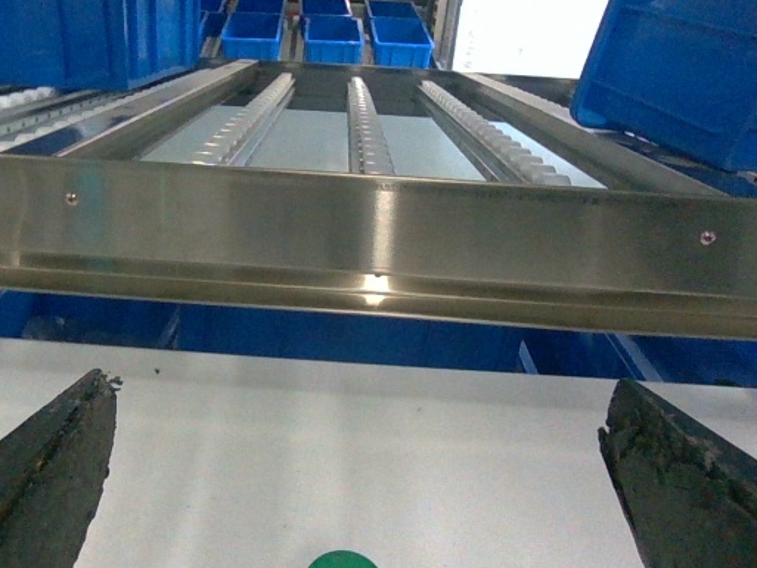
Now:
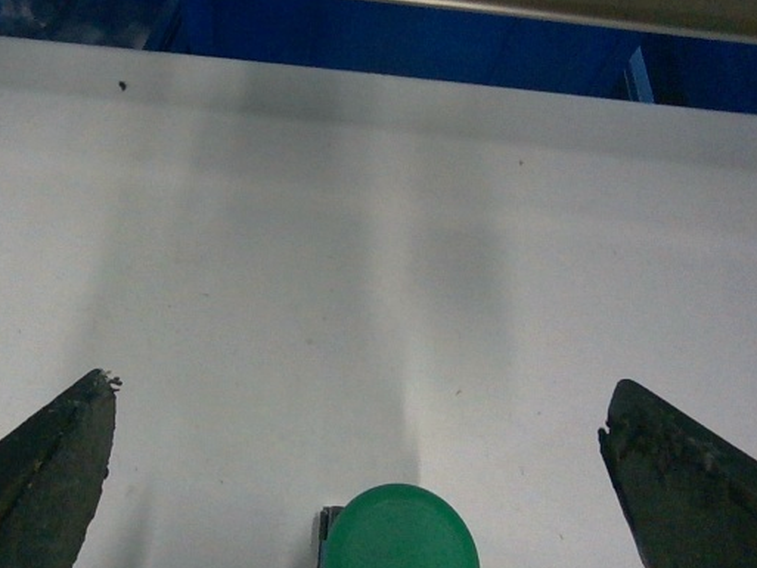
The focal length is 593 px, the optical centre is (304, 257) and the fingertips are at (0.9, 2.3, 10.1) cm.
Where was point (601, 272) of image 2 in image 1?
[478, 474]
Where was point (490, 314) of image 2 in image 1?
[403, 503]
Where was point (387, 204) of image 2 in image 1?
[331, 437]
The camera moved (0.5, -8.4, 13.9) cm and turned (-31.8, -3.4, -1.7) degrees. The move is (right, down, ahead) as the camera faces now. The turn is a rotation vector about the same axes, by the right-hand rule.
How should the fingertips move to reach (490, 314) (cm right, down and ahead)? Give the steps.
Same point in image 1: (403, 503)
Lens distortion: small
With the camera's turn undone = (403, 503) rotated by (31.8, 3.4, 1.7) degrees = (430, 164)
Shift in y = 164 − 314 = -150 px
Pixels from centre = 164 − 257 = -93 px
Depth = (focal length × move down − pixels from centre × move ahead) / shift = (593 × (-8.4) − (-93) × 13.9) / (-150) = (-4981.2 − (-1292.7)) / (-150) = -3688.5 / (-150) = 24.6 cm
Right of the camera = (x − centre x) × depth / focal length = (490 − 304) × 24.6 / 593 = 7.7 cm
Down from the camera = (y − centre y) × depth / focal length = (314 − 257) × 24.6 / 593 = 2.4 cm
From the fingertips = (right, down, depth) − fingertips = (7.7, 2.4, 24.6) − (0.9, 2.3, 10.1) = (6.8, 0.1, 14.5) cm
Is that point where the fingertips would close? no
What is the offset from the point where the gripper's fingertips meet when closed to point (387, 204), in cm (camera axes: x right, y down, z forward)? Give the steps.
Same point in image 1: (331, 437)
Lens distortion: small
With the camera's turn undone = (331, 437) rotated by (31.8, 3.4, 1.7) degrees = (367, 100)
Shift in y = 100 − 204 = -104 px
Pixels from centre = 100 − 257 = -157 px
Depth = (focal length × move down − pixels from centre × move ahead) / shift = (593 × (-8.4) − (-157) × 13.9) / (-104) = (-4981.2 − (-2182.3)) / (-104) = -2798.9 / (-104) = 26.9 cm
Right of the camera = (x − centre x) × depth / focal length = (387 − 304) × 26.9 / 593 = 3.8 cm
Down from the camera = (y − centre y) × depth / focal length = (204 − 257) × 26.9 / 593 = -2.4 cm
From the fingertips = (right, down, depth) − fingertips = (3.8, -2.4, 26.9) − (0.9, 2.3, 10.1) = (2.9, -4.7, 16.8) cm
Is that point where the fingertips would close? no
